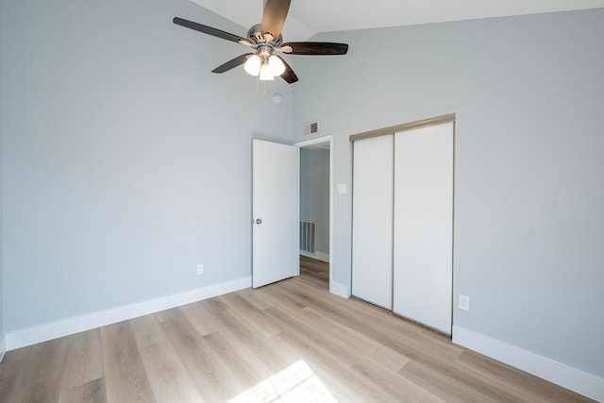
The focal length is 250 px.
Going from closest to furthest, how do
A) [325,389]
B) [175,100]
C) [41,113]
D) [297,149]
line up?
[325,389], [41,113], [175,100], [297,149]

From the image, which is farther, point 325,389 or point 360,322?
point 360,322

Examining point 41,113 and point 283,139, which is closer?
point 41,113

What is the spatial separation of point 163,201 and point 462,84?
3.11 meters

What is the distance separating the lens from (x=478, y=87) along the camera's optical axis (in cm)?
200

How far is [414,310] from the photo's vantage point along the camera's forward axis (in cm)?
249

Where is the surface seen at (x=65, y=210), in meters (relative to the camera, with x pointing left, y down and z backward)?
(2.11, 0.08, -2.21)

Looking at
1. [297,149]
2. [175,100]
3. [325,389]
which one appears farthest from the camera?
[297,149]

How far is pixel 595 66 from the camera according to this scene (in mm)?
1530

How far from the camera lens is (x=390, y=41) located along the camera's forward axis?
8.39 feet

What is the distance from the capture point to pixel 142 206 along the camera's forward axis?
2.58 meters

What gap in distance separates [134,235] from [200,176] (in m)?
0.93

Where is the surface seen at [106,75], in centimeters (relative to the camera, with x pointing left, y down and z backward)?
(187, -121, -236)

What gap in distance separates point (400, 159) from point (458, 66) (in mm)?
906

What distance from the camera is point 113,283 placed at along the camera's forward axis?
2.45 m

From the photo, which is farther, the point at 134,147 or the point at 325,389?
the point at 134,147

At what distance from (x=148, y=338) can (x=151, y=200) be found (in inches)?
52.2

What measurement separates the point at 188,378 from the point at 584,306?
268cm

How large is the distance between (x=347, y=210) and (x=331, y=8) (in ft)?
7.09

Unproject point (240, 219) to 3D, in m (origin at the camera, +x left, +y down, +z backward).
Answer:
(0.83, 0.24, -3.31)

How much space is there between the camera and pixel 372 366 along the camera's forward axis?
1.84 meters

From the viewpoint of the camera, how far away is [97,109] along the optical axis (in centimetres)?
233

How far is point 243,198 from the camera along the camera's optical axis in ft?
10.9
